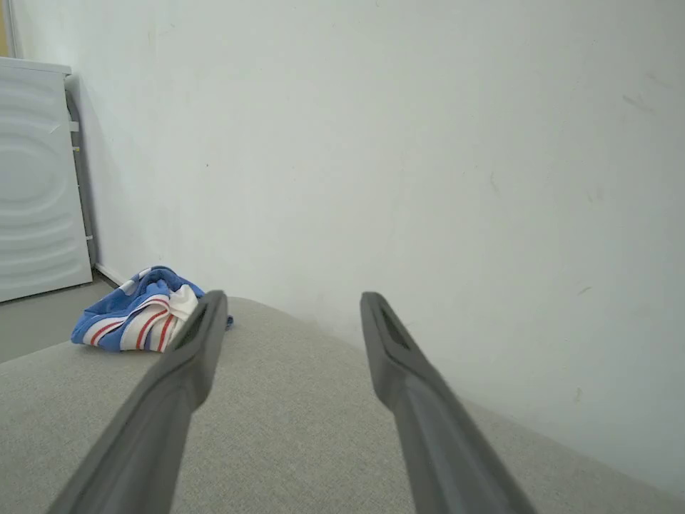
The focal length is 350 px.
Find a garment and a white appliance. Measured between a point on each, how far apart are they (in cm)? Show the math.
Garment: at (140, 313), depth ≈ 42.9 cm
White appliance: at (3, 179), depth ≈ 129.6 cm
Difference in the image plane ≈ 96.2 cm
Depth difference = 129.6 - 42.9 = 86.7 cm
Straight-line distance = sqrt(difference in the image plane^2 + depth difference^2) = sqrt(96.2^2 + 86.7^2) = 129.5 cm
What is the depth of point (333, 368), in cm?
43.0
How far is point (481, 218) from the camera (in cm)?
44.9
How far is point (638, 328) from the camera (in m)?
0.36
